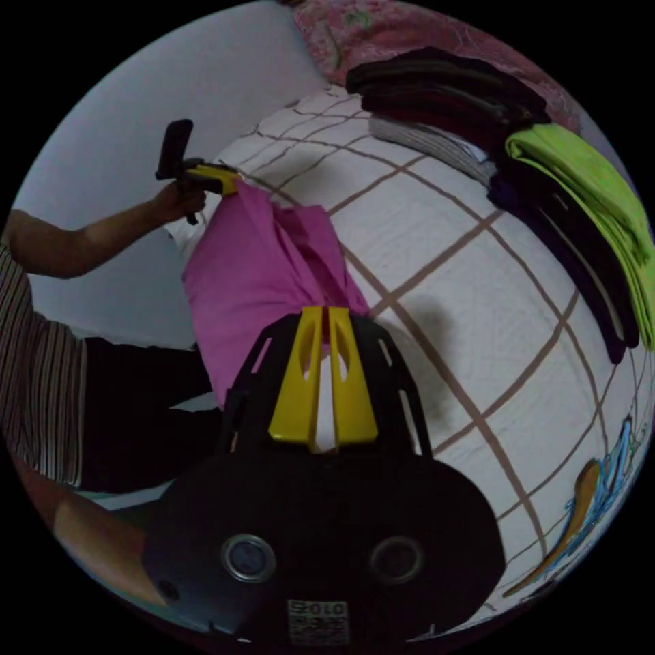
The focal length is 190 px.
the surface at x=499, y=319 z-depth	22.5 centimetres
the surface at x=484, y=326 range from camera	23.3 centimetres
nearer the camera, the surface at x=490, y=351 or the surface at x=449, y=252	the surface at x=490, y=351
the surface at x=230, y=276 z-depth	39.0 centimetres
the surface at x=499, y=319 distance from the surface at x=481, y=352	6.2 centimetres
distance from camera to the surface at x=481, y=352	23.0 centimetres
depth at the surface at x=485, y=402	21.7 centimetres
